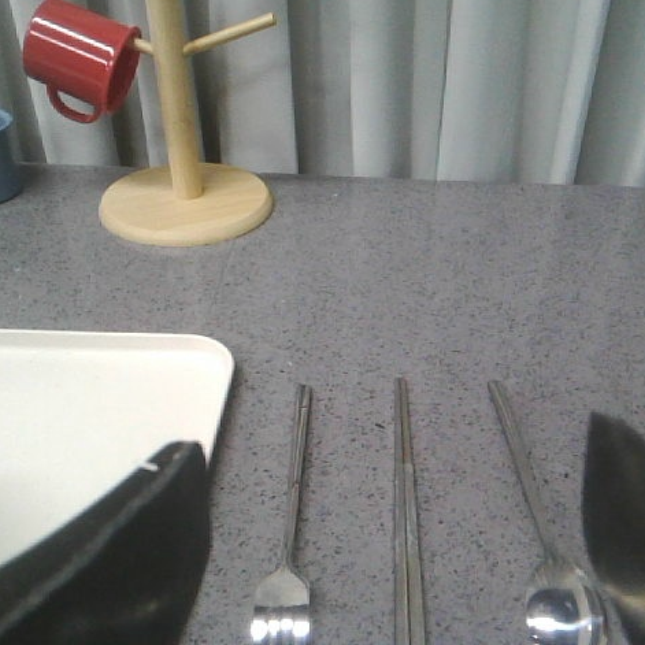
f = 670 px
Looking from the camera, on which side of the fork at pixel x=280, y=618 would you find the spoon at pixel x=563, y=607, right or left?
right
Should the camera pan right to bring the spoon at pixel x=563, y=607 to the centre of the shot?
yes
